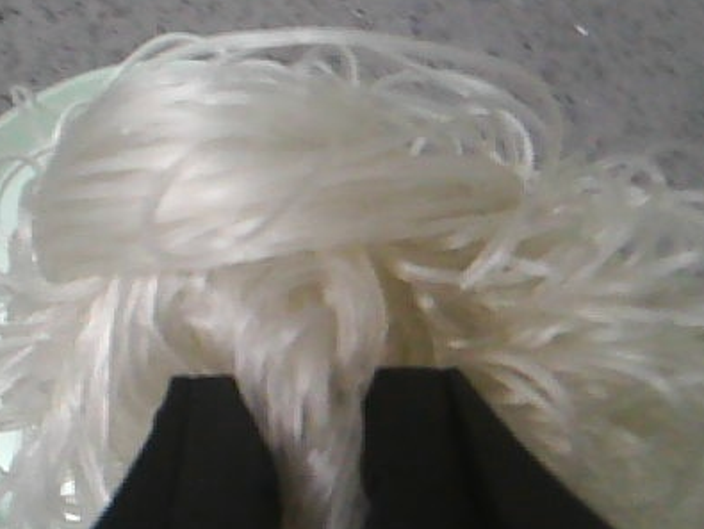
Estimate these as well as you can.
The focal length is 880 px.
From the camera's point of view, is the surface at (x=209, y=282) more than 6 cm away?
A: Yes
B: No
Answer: A
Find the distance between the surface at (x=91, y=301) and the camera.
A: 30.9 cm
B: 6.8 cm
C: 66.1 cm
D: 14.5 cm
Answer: D
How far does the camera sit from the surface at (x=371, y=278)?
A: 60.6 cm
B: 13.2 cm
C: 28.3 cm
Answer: B
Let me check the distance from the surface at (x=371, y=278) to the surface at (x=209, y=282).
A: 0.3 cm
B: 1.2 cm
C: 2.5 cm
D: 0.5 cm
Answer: C
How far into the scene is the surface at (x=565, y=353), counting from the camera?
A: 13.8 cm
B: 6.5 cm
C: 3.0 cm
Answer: A
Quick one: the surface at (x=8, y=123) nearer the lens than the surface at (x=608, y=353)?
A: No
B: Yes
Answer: A
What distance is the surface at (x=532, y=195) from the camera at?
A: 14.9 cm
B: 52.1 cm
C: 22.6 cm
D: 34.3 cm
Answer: A
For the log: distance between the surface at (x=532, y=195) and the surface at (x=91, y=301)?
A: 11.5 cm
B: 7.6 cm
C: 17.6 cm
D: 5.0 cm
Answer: B
